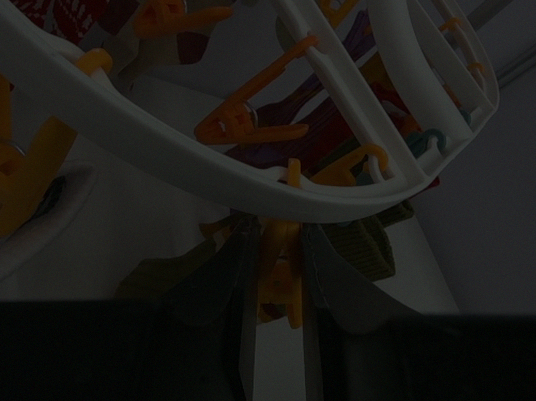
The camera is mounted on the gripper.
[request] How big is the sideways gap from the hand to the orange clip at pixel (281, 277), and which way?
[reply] 0.006 metres to the right.
